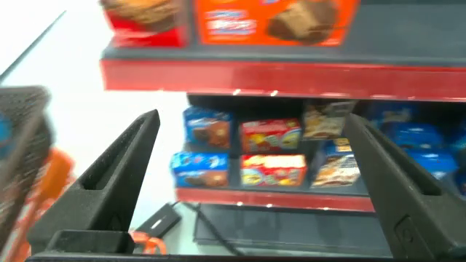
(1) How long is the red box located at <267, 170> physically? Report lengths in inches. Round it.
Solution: 6 in.
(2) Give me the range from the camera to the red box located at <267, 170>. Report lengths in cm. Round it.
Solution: 55 cm.
